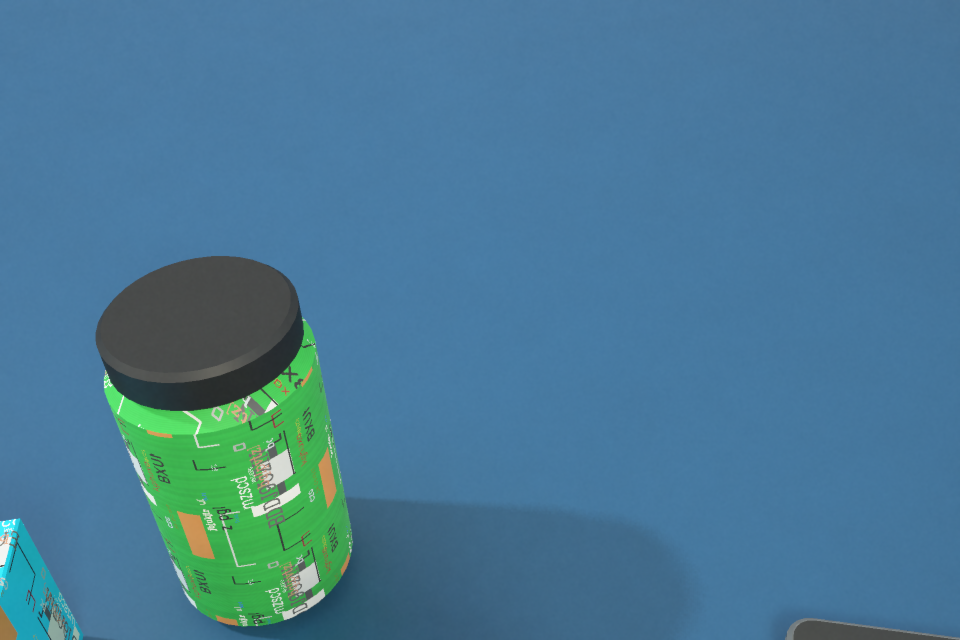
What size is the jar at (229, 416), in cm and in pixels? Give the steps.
True size ≈ 13.1 cm
Endpoints: (169, 265), (307, 608)
Size in pixels = √((307 - 169)² + (608 - 265)²) = 370 px
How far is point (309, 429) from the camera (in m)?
0.294
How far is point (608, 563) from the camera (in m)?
0.352
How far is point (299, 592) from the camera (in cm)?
32.6
